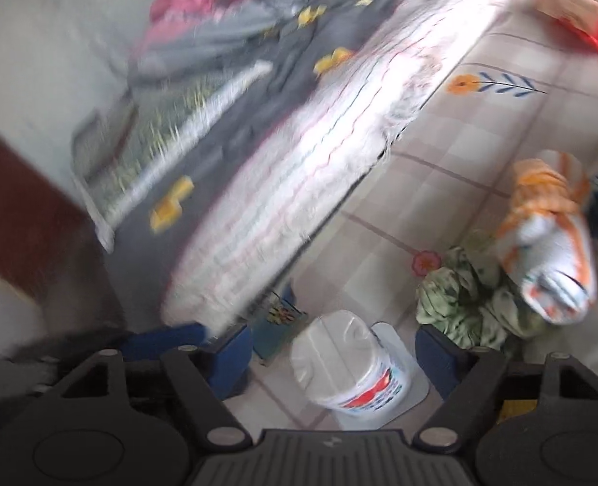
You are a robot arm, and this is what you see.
The z-distance from the camera to the spot at x=260, y=174 is 11.0 inches.
The z-distance from the camera to the spot at x=384, y=182 is 11.5 inches.
The z-distance from the camera to the spot at x=61, y=293 is 80.3 inches.
